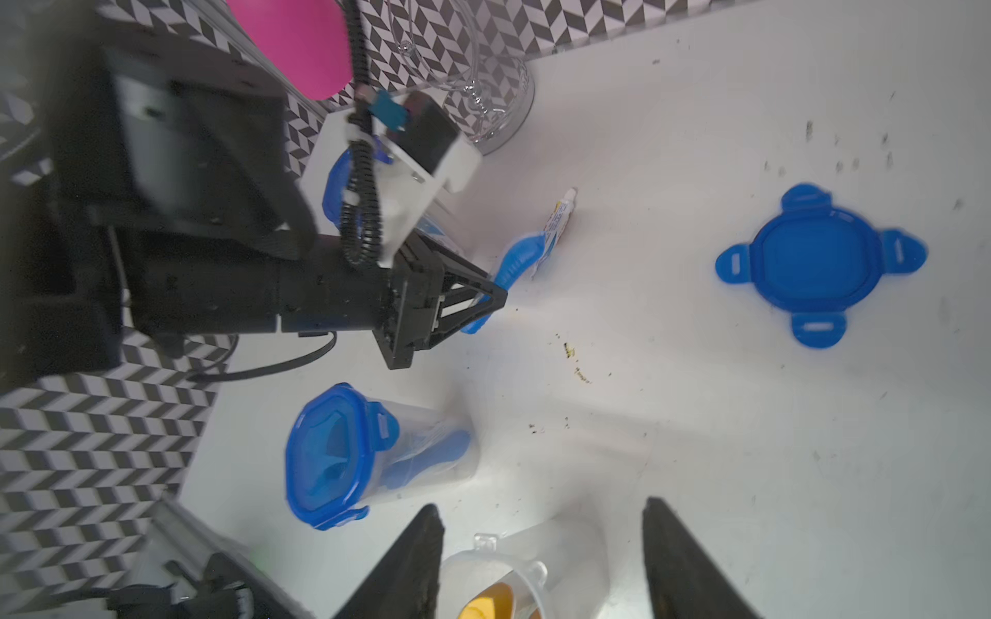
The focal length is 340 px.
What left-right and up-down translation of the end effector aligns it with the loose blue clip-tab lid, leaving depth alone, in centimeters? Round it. 22 centimetres right, 1 centimetre up
